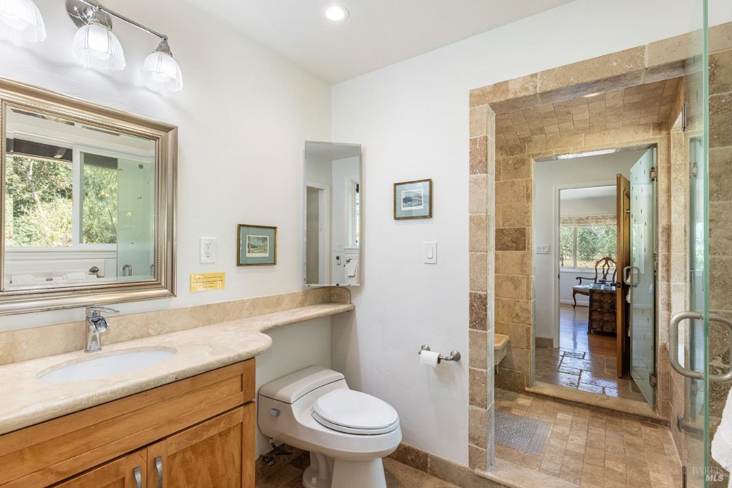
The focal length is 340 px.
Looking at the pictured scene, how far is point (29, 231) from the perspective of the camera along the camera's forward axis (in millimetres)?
1228

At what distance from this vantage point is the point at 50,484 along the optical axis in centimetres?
87

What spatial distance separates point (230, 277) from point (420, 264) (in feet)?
3.62

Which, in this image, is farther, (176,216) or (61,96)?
(176,216)

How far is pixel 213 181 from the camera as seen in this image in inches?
70.2

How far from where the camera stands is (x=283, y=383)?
1931 mm

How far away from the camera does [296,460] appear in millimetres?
2127

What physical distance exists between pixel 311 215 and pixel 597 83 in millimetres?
1709

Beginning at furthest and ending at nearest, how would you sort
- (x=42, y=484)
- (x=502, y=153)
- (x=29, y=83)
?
(x=502, y=153)
(x=29, y=83)
(x=42, y=484)

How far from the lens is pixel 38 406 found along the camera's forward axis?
2.75 ft

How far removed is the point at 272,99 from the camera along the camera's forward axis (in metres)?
2.09

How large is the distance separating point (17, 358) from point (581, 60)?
260 centimetres

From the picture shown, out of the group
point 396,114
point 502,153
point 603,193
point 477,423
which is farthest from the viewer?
point 603,193

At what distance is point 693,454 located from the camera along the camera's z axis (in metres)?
1.15

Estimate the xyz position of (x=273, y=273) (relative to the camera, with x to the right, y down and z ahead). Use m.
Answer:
(-0.57, 0.18, 2.10)

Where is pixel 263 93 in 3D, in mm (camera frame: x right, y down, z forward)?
(-613, -901, 2041)

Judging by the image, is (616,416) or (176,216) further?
(616,416)

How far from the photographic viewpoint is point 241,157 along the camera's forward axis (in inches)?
75.6

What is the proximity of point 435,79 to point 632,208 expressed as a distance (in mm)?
2557

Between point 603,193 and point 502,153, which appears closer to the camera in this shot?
point 502,153

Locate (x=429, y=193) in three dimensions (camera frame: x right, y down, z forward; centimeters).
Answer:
(38, -31, 205)

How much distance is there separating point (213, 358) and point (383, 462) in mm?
1471

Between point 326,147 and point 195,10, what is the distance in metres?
0.98
